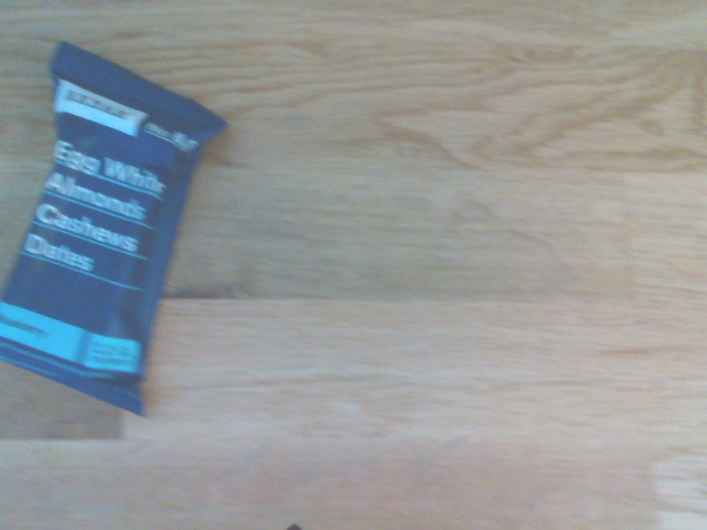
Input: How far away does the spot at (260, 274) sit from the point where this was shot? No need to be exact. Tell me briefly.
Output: I'd estimate 256 mm.
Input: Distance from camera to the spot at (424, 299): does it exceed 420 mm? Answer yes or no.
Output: No
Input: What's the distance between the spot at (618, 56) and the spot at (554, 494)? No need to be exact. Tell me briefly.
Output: 173 mm or so.
